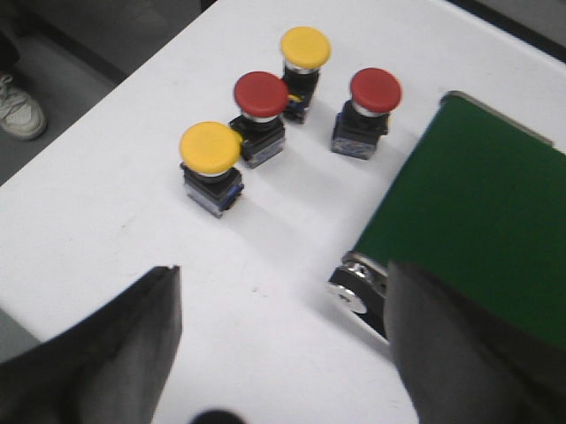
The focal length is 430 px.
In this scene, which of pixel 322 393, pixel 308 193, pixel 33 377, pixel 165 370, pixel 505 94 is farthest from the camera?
pixel 505 94

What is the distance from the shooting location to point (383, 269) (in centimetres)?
25.5

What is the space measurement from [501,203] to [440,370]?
0.23 m

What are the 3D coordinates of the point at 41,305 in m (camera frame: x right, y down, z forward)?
(-0.163, 0.076, 0.293)

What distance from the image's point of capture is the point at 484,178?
29.4 cm

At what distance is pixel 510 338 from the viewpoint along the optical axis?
0.08 metres

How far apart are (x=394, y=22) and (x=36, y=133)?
1036 millimetres

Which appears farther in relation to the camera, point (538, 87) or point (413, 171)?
point (538, 87)

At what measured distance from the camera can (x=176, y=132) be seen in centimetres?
36.6

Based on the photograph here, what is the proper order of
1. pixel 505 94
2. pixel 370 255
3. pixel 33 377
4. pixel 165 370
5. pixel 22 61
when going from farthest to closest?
pixel 22 61, pixel 505 94, pixel 370 255, pixel 165 370, pixel 33 377

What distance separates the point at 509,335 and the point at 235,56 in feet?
1.23

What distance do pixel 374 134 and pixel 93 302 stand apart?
0.24 m

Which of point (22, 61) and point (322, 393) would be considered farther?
point (22, 61)

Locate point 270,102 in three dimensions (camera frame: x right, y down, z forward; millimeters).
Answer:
(-9, -61, 296)

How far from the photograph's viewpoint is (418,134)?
390 mm

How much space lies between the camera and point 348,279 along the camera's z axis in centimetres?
25.2

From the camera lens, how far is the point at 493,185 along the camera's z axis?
0.29m

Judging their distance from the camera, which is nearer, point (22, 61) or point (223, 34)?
point (223, 34)

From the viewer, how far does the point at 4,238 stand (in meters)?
0.31

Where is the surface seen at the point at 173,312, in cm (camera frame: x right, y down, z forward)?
(-2.8, 3.0, 11.0)

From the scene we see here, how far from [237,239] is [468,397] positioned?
0.26 meters

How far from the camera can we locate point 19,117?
111.6 cm

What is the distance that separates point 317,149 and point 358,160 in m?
0.04
